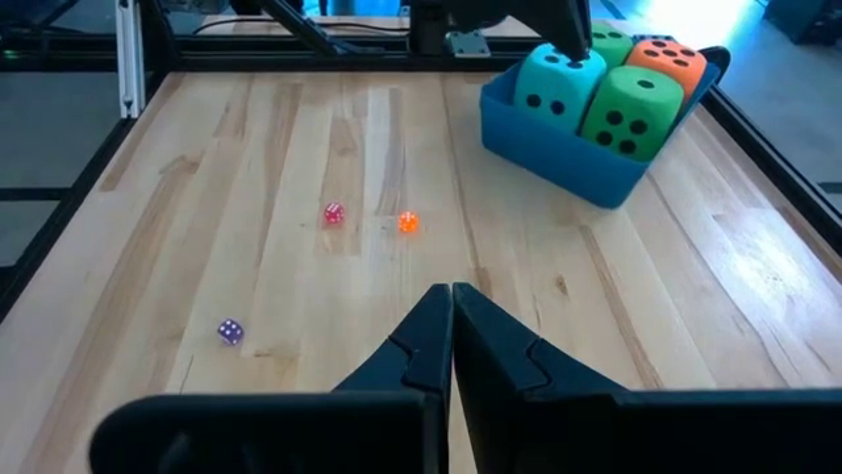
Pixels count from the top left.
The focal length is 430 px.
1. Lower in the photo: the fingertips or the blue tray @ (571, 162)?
the fingertips
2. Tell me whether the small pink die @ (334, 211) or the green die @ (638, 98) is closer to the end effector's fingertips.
the small pink die
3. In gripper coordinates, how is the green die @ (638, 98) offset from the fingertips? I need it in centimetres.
right by 20.5 cm; up by 3.4 cm; forward by 34.4 cm
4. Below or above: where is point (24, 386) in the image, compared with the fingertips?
below
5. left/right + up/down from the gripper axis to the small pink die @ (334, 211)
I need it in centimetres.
left by 9.1 cm; down by 6.6 cm
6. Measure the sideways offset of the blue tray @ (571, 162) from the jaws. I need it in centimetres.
right by 14.0 cm
